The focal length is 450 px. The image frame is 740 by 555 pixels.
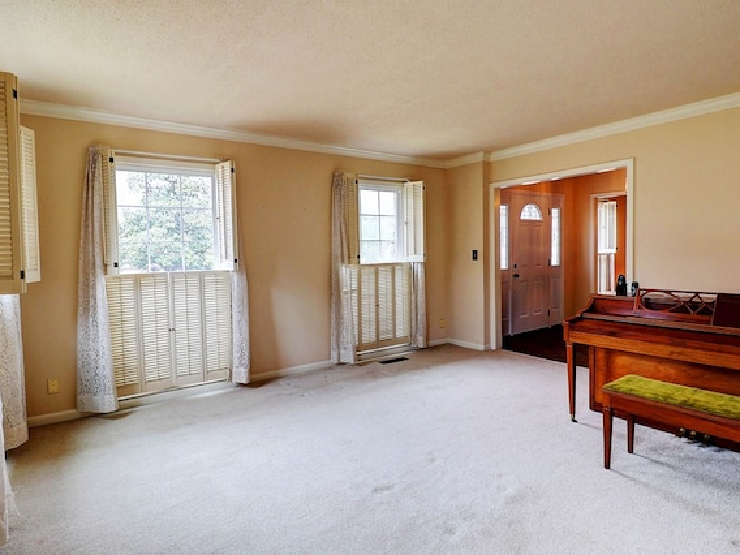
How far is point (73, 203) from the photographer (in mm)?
3525

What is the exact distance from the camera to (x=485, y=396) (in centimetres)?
394

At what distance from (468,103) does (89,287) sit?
3.40m

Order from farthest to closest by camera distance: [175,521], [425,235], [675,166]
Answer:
1. [425,235]
2. [675,166]
3. [175,521]

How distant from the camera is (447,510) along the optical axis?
7.34ft

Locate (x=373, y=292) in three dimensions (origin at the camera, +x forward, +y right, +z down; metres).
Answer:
(5.34, 0.03, 0.18)

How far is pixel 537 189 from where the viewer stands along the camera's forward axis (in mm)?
6754

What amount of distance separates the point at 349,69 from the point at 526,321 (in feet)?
16.6

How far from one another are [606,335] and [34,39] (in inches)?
155

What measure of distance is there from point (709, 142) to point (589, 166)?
1.02m

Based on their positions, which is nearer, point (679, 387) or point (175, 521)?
point (175, 521)

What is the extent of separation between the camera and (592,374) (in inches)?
136

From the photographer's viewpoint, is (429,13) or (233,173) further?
(233,173)

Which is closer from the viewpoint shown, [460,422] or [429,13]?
[429,13]

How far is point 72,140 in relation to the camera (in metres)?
3.50

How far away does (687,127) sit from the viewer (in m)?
3.90

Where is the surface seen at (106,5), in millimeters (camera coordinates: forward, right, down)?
(2098, -1264, -1301)

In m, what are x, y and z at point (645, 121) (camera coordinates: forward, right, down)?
(4.12, 2.49, -1.41)

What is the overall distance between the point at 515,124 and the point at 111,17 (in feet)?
11.1

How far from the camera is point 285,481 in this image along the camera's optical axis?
99.5 inches

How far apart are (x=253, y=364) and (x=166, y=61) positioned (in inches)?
111

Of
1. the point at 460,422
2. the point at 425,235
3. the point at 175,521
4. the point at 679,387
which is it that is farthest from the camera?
the point at 425,235

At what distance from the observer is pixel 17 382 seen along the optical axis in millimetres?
3012
